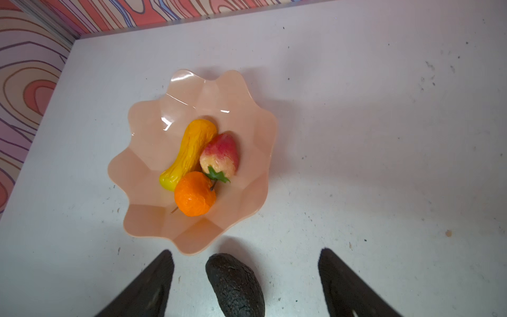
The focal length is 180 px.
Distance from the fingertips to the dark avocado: 147 mm.
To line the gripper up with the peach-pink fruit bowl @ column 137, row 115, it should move 178 mm to the left and 12 mm up.
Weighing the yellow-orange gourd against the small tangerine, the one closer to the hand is the small tangerine.
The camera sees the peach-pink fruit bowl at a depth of 299 mm.
